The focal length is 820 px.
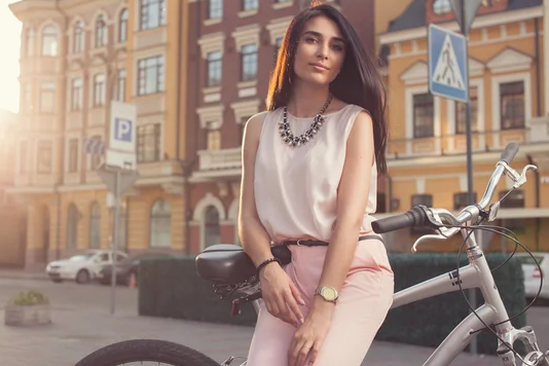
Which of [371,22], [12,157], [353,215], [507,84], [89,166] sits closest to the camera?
[353,215]

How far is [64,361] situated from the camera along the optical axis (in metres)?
8.44

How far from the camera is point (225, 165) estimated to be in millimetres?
34412

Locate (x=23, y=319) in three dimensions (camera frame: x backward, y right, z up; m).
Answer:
(-12.38, -3.79, -2.05)

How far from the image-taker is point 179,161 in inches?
1435

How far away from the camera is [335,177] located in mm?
2620

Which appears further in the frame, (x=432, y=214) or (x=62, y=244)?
(x=62, y=244)

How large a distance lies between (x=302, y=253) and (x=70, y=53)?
42928 millimetres

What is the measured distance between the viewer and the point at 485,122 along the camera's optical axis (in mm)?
28523

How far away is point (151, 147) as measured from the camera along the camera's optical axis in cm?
3774

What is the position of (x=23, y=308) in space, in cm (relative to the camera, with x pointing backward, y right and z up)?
(-1243, -381, -191)

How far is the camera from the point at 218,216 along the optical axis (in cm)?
3592

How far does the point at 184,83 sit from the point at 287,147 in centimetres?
3492

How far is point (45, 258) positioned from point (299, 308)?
4384 cm

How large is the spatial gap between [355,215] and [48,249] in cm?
4282

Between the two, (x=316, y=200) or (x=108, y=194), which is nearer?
(x=316, y=200)

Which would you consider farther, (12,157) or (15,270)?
(12,157)

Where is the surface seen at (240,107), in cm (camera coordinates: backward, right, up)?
(-3510, -147, 322)

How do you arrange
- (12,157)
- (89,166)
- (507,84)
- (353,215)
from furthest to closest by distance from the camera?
1. (12,157)
2. (89,166)
3. (507,84)
4. (353,215)

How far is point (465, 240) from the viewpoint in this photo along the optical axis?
108 inches

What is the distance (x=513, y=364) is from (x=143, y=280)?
11.9 m

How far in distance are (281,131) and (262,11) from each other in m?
32.8

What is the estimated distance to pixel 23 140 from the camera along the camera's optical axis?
1723 inches
